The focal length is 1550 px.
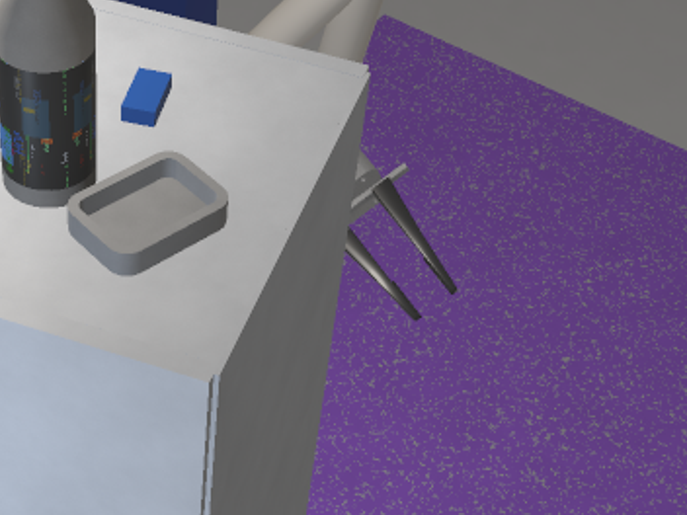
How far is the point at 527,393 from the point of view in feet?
5.560

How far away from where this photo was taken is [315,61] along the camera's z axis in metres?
1.132

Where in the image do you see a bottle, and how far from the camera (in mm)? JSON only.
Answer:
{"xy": [45, 75], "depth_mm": 918}

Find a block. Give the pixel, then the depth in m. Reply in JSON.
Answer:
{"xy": [145, 98], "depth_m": 1.062}

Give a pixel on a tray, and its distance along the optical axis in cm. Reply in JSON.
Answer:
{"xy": [147, 213], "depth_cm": 99.3}

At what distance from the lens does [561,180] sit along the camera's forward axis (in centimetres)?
195.9

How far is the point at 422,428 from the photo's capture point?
164.2cm

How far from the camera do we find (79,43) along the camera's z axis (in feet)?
3.003
